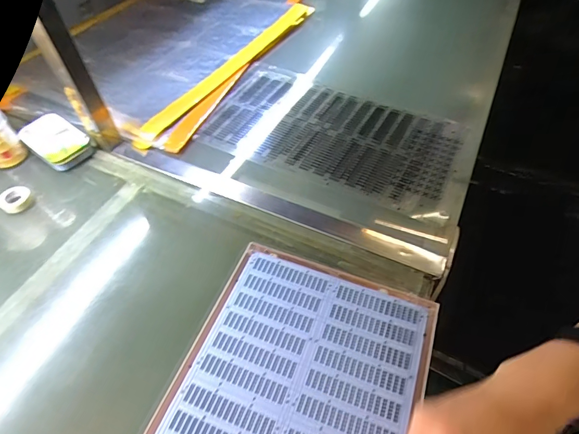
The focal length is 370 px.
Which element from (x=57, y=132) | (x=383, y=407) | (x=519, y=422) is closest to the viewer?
(x=519, y=422)

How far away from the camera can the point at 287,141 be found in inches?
21.74

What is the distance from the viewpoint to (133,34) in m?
0.74

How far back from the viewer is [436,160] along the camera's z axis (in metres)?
0.53

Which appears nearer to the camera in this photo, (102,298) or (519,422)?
(519,422)

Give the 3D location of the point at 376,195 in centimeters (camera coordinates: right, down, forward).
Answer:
(11.5, -2.9, 48.6)

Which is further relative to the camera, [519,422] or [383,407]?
[383,407]

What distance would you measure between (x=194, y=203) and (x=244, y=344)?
0.667 ft

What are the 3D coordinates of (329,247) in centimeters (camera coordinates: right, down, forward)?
(4.9, 3.7, 44.1)

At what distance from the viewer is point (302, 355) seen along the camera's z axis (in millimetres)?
360

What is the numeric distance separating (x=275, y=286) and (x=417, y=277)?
16.0 centimetres

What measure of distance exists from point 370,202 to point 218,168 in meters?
0.22

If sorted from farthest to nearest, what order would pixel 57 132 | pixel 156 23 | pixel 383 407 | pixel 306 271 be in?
pixel 156 23 > pixel 57 132 > pixel 306 271 > pixel 383 407

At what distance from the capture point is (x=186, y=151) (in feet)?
1.79

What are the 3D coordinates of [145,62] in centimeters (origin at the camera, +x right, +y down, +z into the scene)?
(-26.6, -28.5, 67.5)

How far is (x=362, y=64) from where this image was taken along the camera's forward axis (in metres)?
1.22

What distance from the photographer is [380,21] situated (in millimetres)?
996

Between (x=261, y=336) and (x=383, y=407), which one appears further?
(x=261, y=336)

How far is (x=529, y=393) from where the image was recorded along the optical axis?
26.1 cm

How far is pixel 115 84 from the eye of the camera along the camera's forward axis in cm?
62.2

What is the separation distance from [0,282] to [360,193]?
60.3 centimetres

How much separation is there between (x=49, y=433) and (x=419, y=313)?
370mm

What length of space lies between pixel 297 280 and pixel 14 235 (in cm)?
50.2
